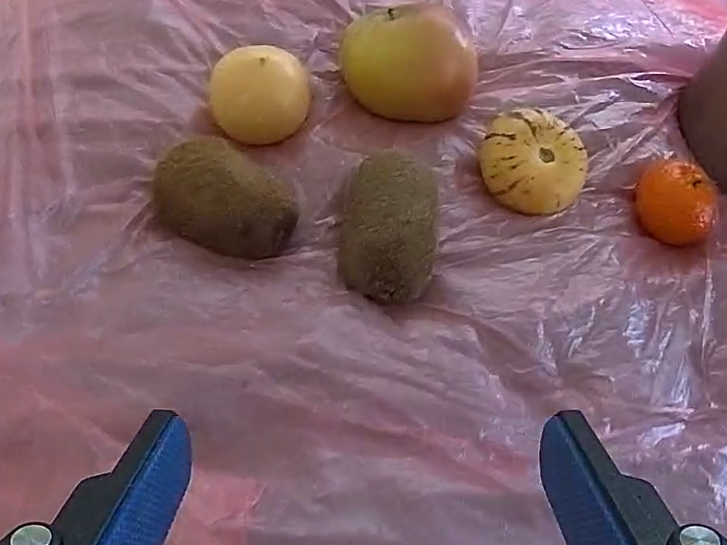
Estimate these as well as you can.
In OpenGL-style texture coordinates with v = 0 at the bottom of the image, which has the greater v, the striped yellow fruit at pixel (533, 162) or the apple?
the apple
Is it true that the striped yellow fruit at pixel (533, 162) is anywhere but the right half of the image?
no
Which way would a fan aimed from the pale round fruit at pixel (259, 94) at the striped yellow fruit at pixel (533, 162) push the air, left or right as seen by the camera?
right
Which side of the apple is the midpoint between the pale round fruit at pixel (259, 94) and the apple, left or right?
left
